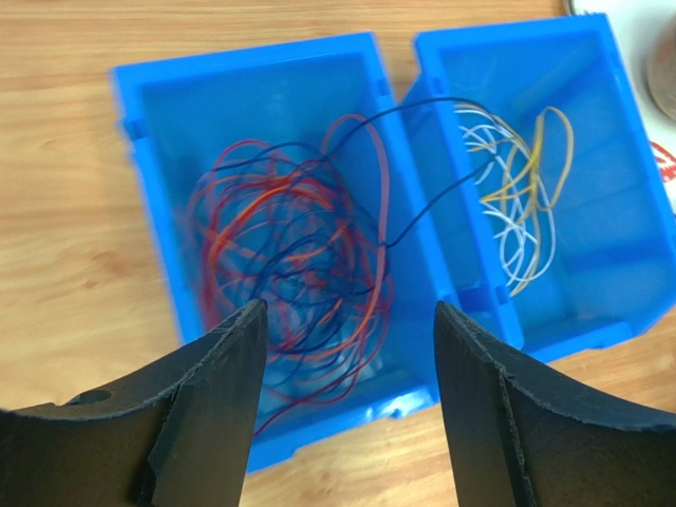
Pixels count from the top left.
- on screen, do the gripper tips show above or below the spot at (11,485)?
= above
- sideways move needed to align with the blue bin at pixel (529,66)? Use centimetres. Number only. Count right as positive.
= +13.4
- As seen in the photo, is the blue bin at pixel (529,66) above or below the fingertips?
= above
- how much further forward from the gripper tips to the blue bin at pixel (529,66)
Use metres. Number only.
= 0.256
